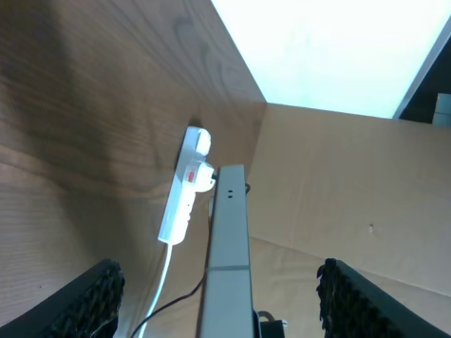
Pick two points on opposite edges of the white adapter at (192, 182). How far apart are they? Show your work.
Physical span ~ 20.6 cm
Edges: (177, 243), (206, 130)
Span in the image = sqrt((206 - 177)**2 + (243 - 130)**2) = 117 px
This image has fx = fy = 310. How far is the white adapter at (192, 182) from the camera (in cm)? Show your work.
Distance from the camera = focal length * physical span / span in the image = 310 * 20.6 / 117 = 54.6 cm
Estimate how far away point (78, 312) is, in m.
0.069
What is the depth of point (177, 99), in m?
0.487
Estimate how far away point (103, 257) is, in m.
0.407
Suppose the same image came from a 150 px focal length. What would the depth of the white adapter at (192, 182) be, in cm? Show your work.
Distance from the camera = focal length * physical span / span in the image = 150 * 20.6 / 117 = 26.4 cm
